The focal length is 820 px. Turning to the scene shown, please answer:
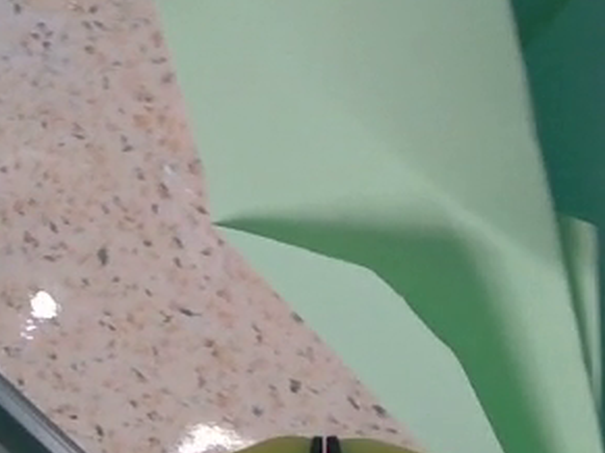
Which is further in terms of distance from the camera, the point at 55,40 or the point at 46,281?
the point at 46,281

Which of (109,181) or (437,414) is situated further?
(109,181)

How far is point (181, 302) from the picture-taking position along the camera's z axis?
20.3 centimetres

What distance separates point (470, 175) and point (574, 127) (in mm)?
18

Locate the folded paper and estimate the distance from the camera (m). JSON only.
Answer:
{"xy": [333, 17], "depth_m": 0.140}

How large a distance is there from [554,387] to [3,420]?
19.2 centimetres

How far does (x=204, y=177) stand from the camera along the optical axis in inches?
7.33

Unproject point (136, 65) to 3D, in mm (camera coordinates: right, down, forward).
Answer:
(-39, -38, 189)

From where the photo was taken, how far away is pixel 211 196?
0.187 metres

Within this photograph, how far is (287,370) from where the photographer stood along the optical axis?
7.49 inches

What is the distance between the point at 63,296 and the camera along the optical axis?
0.744 feet

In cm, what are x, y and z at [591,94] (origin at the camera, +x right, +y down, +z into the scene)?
(4.7, -2.1, 12.9)

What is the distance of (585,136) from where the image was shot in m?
0.130

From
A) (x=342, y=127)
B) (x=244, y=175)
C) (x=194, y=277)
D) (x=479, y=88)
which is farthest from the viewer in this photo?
(x=194, y=277)

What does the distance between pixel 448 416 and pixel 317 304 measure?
3.6 cm

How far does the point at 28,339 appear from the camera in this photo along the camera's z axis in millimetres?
241

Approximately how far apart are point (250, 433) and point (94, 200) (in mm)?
70

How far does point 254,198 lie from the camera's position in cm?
17.6
